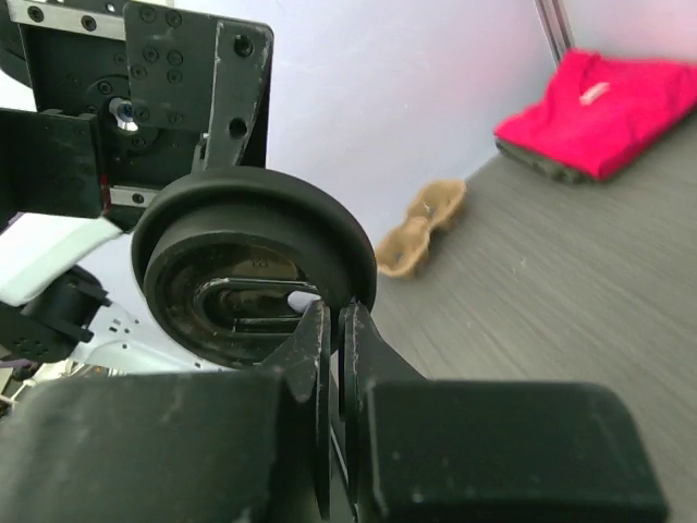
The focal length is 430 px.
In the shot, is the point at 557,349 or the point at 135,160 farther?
the point at 557,349

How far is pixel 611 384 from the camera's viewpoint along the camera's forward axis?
0.443 m

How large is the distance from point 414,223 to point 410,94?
0.232m

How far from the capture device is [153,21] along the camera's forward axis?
0.172 m

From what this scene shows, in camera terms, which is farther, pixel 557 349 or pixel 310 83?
pixel 310 83

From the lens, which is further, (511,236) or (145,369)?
(511,236)

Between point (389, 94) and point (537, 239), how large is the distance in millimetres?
349

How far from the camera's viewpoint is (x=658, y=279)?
484mm

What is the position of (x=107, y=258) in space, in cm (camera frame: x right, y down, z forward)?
(-40.4, -0.4, 70.4)

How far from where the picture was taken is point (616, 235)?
550mm

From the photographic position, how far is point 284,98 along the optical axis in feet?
2.266

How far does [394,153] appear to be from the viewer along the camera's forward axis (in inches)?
31.25

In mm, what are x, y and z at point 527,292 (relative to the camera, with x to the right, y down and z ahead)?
(240, 42, 574)

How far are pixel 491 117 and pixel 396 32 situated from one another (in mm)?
251

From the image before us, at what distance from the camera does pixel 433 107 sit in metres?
0.771

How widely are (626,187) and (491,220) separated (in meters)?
0.193

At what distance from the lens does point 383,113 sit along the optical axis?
2.464 ft
